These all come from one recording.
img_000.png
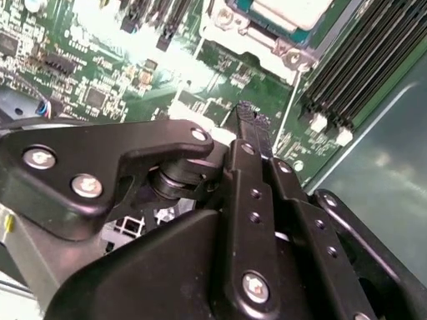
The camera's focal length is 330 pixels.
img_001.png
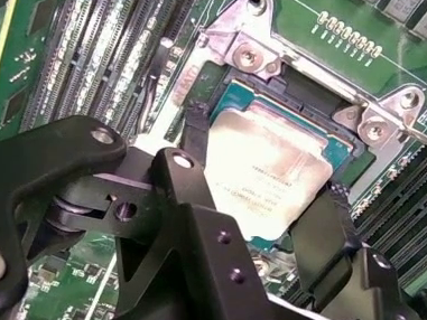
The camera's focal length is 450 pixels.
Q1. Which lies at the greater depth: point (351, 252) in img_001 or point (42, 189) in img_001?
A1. point (351, 252) in img_001

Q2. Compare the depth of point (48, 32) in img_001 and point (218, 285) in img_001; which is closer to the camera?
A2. point (218, 285) in img_001

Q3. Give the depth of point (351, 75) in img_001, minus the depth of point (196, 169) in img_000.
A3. 25 millimetres

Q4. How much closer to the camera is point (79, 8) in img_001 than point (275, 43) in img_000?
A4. 55 millimetres

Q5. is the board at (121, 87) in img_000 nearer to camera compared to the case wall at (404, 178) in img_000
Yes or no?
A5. no

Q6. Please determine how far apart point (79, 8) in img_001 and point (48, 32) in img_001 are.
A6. 11 millimetres

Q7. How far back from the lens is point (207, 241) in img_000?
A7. 79 millimetres

